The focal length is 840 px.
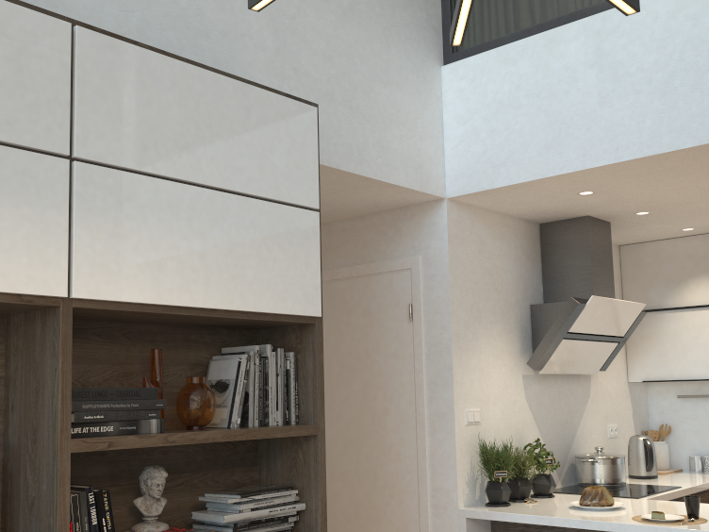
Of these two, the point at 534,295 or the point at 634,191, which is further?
the point at 534,295

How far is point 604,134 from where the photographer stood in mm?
3768

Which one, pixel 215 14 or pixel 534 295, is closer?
pixel 215 14

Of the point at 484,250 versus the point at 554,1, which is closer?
the point at 554,1

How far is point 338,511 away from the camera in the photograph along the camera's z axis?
4.56 m

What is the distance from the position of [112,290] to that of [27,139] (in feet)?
1.53

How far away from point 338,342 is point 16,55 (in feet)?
9.11

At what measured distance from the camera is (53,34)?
231 centimetres

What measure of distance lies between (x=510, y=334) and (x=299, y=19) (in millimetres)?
2068

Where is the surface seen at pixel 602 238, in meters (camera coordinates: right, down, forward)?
(1.45, -0.16, 4.93)

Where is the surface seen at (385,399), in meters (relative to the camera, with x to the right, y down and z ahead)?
(0.16, 0.71, 4.43)

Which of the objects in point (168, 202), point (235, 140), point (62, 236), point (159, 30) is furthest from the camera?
point (159, 30)

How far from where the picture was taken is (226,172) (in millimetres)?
2729

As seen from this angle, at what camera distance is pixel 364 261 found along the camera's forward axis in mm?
4621

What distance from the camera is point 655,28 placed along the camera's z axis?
366cm

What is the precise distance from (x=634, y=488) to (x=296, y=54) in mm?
3042

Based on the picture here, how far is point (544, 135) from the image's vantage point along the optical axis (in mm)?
3965

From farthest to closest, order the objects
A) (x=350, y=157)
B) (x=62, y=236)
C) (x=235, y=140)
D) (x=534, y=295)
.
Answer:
(x=534, y=295) > (x=350, y=157) > (x=235, y=140) > (x=62, y=236)

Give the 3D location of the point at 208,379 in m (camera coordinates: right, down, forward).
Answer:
(-0.51, 0.40, 2.89)

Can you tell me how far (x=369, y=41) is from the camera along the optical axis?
13.0 feet

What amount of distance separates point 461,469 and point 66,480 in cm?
237

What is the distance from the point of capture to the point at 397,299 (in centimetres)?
444

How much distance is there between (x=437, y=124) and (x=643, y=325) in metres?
2.34
